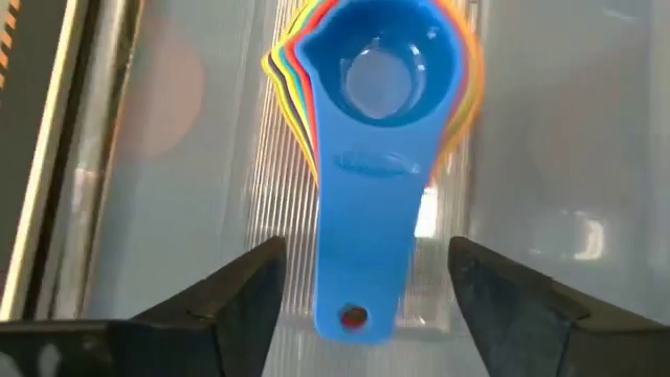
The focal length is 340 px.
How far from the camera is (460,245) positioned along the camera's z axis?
0.323 feet

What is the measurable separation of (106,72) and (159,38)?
36 mm

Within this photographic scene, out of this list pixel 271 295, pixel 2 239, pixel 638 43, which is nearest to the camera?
pixel 271 295

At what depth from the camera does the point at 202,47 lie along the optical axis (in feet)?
0.623

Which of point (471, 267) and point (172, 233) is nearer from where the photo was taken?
point (471, 267)

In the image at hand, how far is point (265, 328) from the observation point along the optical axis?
0.086 metres

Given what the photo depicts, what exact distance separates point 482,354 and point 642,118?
181 mm

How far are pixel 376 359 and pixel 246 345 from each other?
119 millimetres

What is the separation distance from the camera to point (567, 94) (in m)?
0.186

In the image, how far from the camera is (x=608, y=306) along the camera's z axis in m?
0.063

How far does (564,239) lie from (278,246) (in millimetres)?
160

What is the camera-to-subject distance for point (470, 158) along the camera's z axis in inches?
7.16

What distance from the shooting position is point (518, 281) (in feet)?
0.241

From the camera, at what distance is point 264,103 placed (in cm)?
18.6

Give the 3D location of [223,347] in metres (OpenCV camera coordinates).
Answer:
(-0.021, 0.029, 0.063)

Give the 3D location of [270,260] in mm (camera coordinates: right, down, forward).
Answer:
(-17, 18, 88)

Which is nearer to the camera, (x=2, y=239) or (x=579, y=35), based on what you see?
(x=2, y=239)
